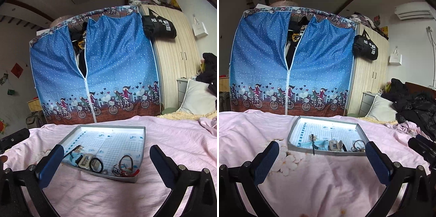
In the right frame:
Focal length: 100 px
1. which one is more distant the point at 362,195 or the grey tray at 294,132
grey tray at 294,132
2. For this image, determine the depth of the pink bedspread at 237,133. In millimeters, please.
279
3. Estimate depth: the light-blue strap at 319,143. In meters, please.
0.397
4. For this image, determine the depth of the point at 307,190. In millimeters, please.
199
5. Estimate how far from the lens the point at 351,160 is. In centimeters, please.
34.1
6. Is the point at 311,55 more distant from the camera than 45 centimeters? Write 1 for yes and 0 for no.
1
